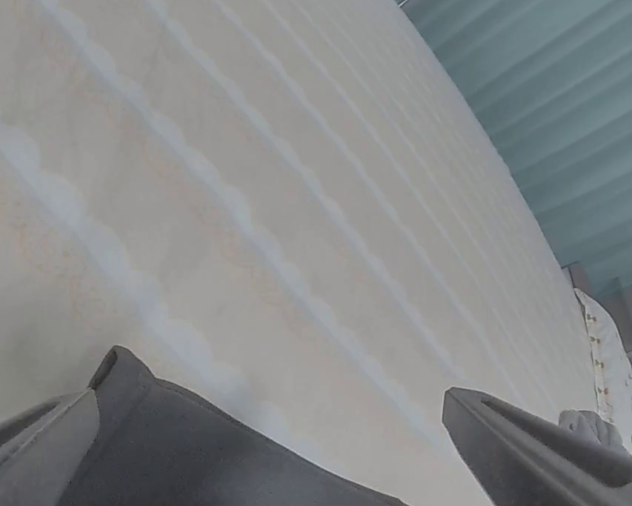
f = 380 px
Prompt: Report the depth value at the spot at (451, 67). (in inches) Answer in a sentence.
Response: It's roughly 49.6 inches from the lens.

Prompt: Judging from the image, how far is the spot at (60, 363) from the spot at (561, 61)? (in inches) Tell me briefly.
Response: ~61.4 inches

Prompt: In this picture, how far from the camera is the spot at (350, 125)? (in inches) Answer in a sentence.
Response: The camera is 14.7 inches from the spot at (350, 125).

